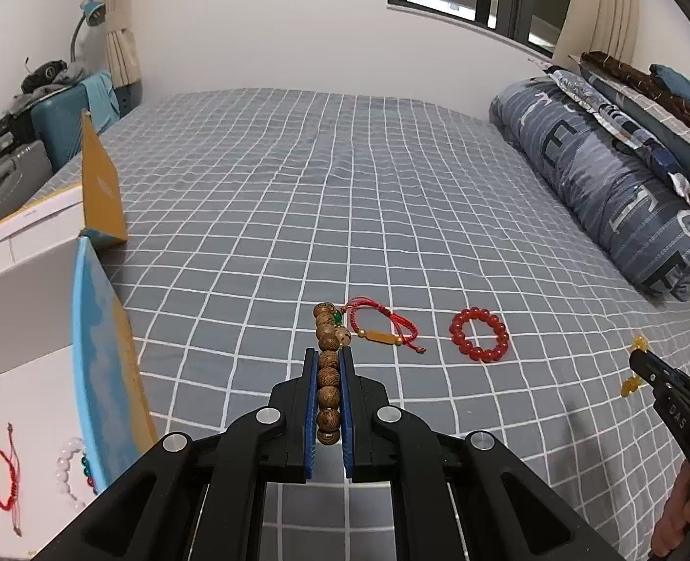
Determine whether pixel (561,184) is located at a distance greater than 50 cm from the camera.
Yes

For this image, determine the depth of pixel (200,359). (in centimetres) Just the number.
24.9

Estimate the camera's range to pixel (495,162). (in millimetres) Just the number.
777

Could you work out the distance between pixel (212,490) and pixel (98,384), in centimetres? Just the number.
14.4

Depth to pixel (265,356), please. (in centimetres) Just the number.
26.5

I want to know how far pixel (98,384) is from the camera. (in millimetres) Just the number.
123

